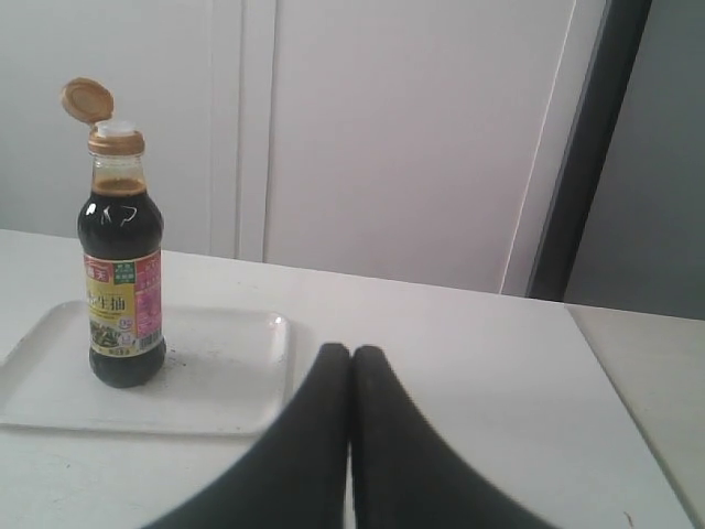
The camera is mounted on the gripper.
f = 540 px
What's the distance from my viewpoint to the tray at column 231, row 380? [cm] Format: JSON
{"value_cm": 52.4}
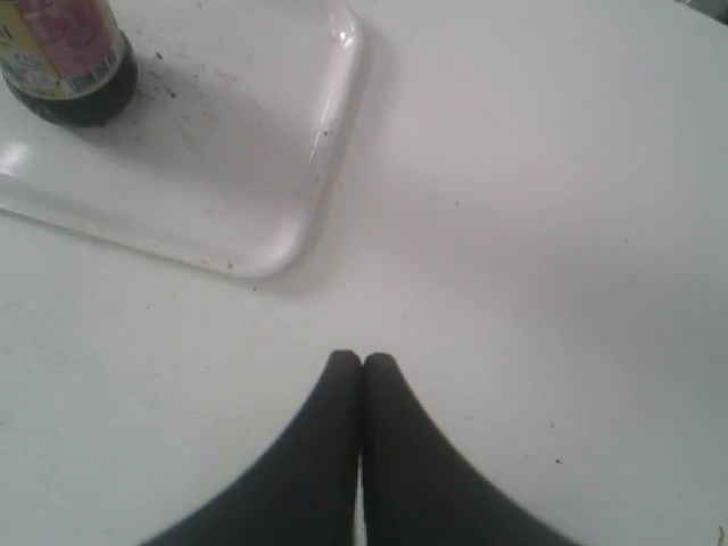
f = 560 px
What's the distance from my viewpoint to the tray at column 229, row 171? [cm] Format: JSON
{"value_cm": 33.0}
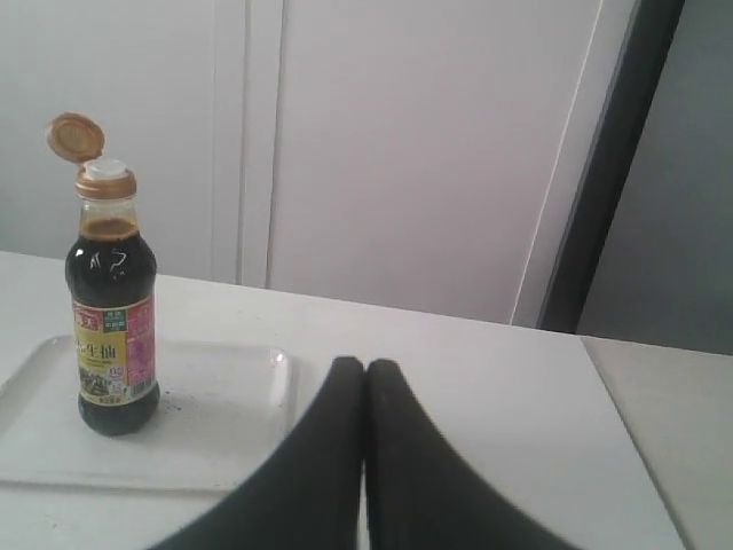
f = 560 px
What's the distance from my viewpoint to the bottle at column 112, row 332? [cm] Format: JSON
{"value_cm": 44.8}
